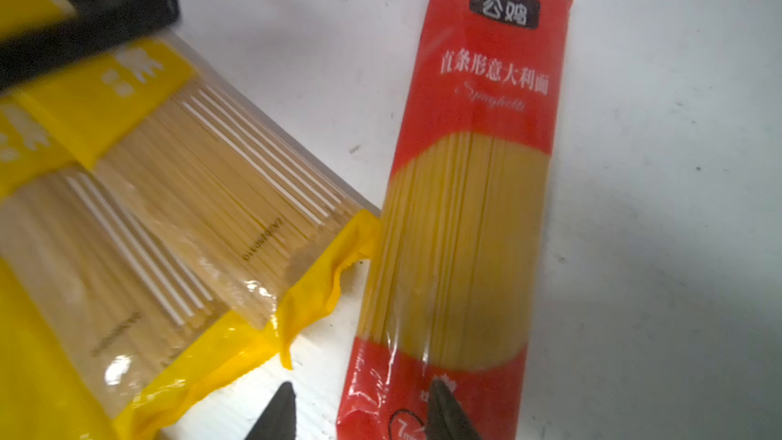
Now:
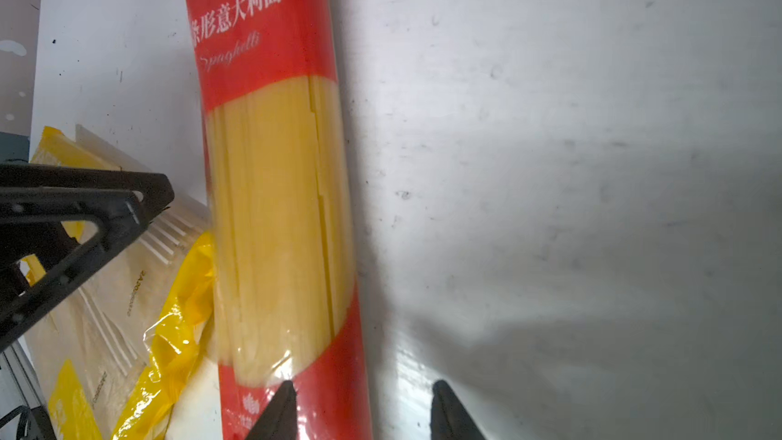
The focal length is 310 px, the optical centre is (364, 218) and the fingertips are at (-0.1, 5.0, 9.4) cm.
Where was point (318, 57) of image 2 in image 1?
[550, 144]
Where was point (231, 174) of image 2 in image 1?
[466, 192]
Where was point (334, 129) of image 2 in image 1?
[546, 196]
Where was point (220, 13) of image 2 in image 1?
[491, 63]
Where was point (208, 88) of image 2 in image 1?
[465, 112]
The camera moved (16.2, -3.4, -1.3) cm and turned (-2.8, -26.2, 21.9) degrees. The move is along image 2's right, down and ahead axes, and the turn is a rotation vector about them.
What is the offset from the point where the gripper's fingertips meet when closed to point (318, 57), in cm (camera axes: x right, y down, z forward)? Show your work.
Match in image 1: (550, 144)
Lens distortion: small
Without the rotation = (550, 144) rotated by (2.8, 26.2, -21.9) degrees = (764, -53)
Shift in x = 764 − 318 = 446 px
Pixels from centre = 764 − 364 = 400 px
Depth = (focal length × move right − pixels from centre × move ahead) ÷ shift = (310 × 16.2 − 400 × (-1.3)) ÷ 446 = (5022 − (-520)) ÷ 446 = 5542 ÷ 446 = 12.4 cm
Right of the camera ≈ -1.8 cm
Down from the camera ≈ -6.0 cm
From the fingertips = (right, down, depth) − fingertips = (-1.8, -6.0, 12.4) − (-0.1, 5.0, 9.4) = (-1.7, -11.0, 3.0) cm
Between the fingers? no
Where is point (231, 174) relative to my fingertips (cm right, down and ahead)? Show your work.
Match in image 1: (466, 192)
Lens distortion: small
Without the rotation = (466, 192) rotated by (2.8, 26.2, -21.9) degrees = (636, 85)
Shift in x = 636 − 231 = 405 px
Pixels from centre = 636 − 364 = 272 px
Depth = (focal length × move right − pixels from centre × move ahead) ÷ shift = (310 × 16.2 − 272 × (-1.3)) ÷ 405 = (5022 − (-353.6)) ÷ 405 = 5375.6 ÷ 405 = 13.3 cm
Right of the camera = (x − centre x) × depth ÷ focal length = (231 − 364) × 13.3 ÷ 310 = -5.7 cm
Down from the camera = (y − centre y) × depth ÷ focal length = (174 − 218) × 13.3 ÷ 310 = -1.9 cm
From the fingertips = (right, down, depth) − fingertips = (-5.7, -1.9, 13.3) − (-0.1, 5.0, 9.4) = (-5.6, -6.9, 3.9) cm
Between the fingers? no
